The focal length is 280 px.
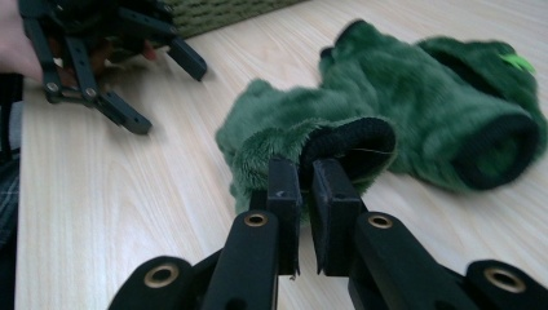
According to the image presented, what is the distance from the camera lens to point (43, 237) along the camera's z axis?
0.620 feet

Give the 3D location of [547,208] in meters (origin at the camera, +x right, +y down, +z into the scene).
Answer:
(0.171, 0.034, 0.175)

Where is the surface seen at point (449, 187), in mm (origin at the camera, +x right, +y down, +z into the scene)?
(109, 21, 173)

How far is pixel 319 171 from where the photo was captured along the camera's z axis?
89 millimetres

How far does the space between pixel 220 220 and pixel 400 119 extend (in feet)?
0.44

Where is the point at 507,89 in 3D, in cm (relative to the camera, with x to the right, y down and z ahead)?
(16.3, -4.6, 19.5)

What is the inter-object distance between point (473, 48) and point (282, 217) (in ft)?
0.74

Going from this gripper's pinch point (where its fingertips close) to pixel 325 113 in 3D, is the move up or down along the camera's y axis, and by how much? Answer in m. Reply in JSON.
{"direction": "up", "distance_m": 0.031}

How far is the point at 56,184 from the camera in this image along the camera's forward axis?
21.7 centimetres

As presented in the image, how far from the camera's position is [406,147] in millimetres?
179

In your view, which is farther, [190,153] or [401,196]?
[190,153]

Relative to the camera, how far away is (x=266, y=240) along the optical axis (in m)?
0.06

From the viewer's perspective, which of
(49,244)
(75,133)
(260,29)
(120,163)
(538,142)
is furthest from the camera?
(260,29)

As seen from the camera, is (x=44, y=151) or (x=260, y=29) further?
(x=260, y=29)

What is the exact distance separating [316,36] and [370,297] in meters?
0.31

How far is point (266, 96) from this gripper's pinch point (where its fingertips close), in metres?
0.07

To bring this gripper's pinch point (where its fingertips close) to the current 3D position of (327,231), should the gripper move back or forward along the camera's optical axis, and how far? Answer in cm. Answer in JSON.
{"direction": "back", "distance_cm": 3.8}

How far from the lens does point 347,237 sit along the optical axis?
0.243ft

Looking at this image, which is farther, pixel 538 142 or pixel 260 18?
pixel 260 18

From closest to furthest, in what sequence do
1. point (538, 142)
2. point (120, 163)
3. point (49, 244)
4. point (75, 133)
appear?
point (538, 142) → point (49, 244) → point (120, 163) → point (75, 133)

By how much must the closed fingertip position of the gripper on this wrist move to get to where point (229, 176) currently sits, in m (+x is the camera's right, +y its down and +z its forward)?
(-0.041, 0.009, 0.096)

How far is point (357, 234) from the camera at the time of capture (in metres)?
0.07

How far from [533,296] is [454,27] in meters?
0.35

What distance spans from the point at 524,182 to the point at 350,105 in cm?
12.9

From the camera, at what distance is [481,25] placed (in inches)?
12.25

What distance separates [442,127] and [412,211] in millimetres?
56

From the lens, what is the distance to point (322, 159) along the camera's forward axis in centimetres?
9.7
